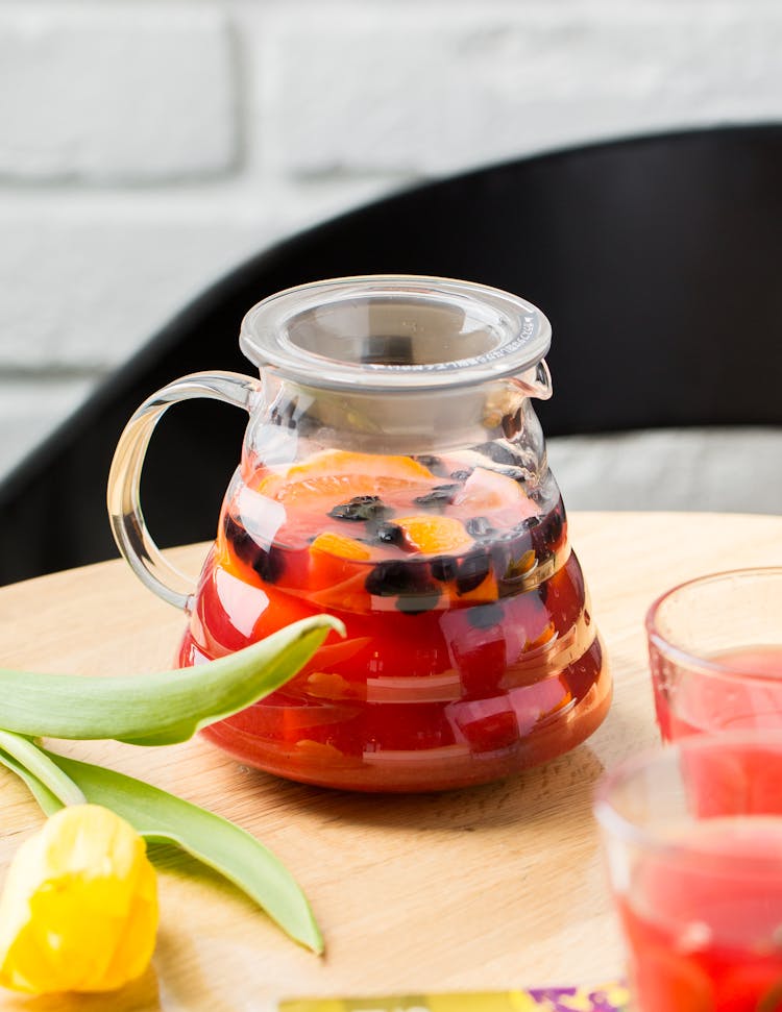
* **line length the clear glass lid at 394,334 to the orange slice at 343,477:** 6.7 cm.
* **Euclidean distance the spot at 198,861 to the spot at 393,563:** 9.5 cm.
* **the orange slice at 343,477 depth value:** 61.0 cm.
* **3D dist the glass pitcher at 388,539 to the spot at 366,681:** 3.9 cm.
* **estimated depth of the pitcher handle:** 66.6 cm.
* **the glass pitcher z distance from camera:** 59.5 cm.
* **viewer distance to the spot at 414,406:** 60.5 cm.
